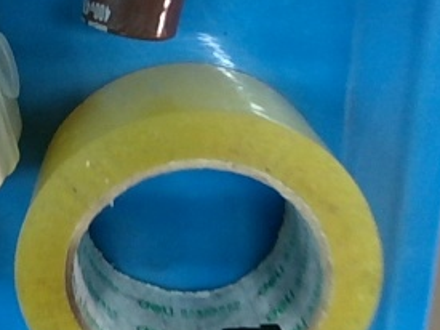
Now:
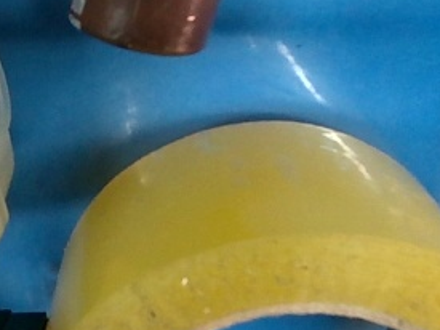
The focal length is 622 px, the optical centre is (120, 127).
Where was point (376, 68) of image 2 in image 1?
[282, 47]
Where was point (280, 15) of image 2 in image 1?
[209, 10]
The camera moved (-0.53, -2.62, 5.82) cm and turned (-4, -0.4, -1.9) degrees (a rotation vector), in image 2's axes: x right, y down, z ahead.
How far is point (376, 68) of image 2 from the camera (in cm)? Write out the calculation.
In image 1: (282, 47)
Lens distortion: small
With the camera's turn undone = (282, 47) rotated by (4, 0.4, 1.9) degrees = (292, 8)
Shift in x = 292 − 376 = -84 px
Pixels from centre = 292 − 120 = 172 px
Depth = (focal length × move right − pixels from centre × move ahead) ÷ shift = (622 × (-0.53) − 172 × 5.82) ÷ (-84) = (-329.66 − 1001.04) ÷ (-84) = -1330.7 ÷ (-84) = 15.8 cm
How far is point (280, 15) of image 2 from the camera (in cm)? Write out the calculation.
In image 1: (209, 10)
Lens distortion: small
With the camera's turn undone = (209, 10) rotated by (4, 0.4, 1.9) degrees = (219, -33)
Shift in x = 219 − 280 = -61 px
Pixels from centre = 219 − 120 = 99 px
Depth = (focal length × move right − pixels from centre × move ahead) ÷ shift = (622 × (-0.53) − 99 × 5.82) ÷ (-61) = (-329.66 − 576.18) ÷ (-61) = -905.84 ÷ (-61) = 14.8 cm
